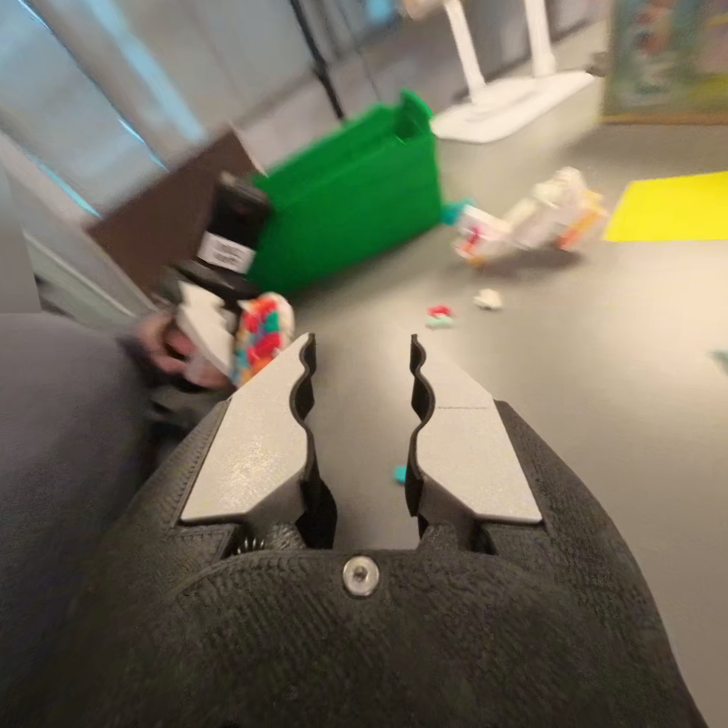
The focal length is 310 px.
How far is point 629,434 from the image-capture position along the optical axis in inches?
5.91

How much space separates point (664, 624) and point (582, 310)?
0.164 meters

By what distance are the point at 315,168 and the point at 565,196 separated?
0.377 meters

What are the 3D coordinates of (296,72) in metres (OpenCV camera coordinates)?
(-0.478, -2.070, 2.170)

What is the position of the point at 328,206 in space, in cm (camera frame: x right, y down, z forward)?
(-3.7, -16.4, 31.9)

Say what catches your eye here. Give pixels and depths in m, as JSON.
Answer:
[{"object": "partly built white lego model", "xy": [527, 228], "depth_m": 0.236}, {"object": "green bin", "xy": [354, 189], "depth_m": 0.308}, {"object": "colourful assembly", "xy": [264, 334], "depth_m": 0.170}, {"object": "yellow sheet", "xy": [669, 209], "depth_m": 0.224}]

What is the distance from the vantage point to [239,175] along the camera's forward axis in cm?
239.6

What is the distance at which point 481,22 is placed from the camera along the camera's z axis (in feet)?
6.886

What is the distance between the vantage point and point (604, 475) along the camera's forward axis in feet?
0.474

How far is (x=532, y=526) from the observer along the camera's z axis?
61mm

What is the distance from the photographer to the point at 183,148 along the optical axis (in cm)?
234.4

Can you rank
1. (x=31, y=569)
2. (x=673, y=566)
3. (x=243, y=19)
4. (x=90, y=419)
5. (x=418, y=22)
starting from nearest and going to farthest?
(x=673, y=566), (x=31, y=569), (x=90, y=419), (x=243, y=19), (x=418, y=22)

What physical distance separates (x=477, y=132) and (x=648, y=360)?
1.518 feet

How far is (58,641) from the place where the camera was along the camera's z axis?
16.1cm

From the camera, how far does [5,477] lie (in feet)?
0.554

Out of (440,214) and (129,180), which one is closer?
(440,214)

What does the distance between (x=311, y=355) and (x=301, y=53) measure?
2.954 metres

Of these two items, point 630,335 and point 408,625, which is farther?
point 630,335
